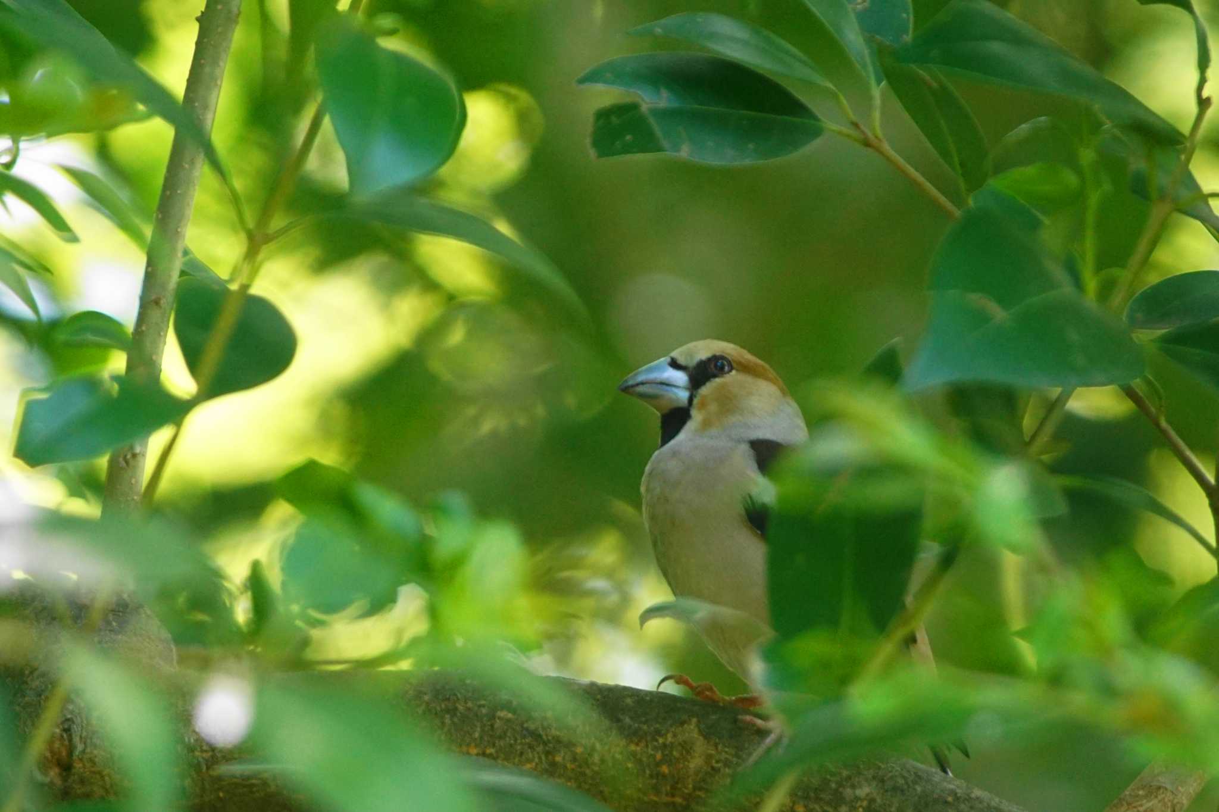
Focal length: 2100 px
- camera depth of the sunlit leaf at (699,110): 51.7 cm
- the sunlit leaf at (699,110) measured length: 6.1 cm
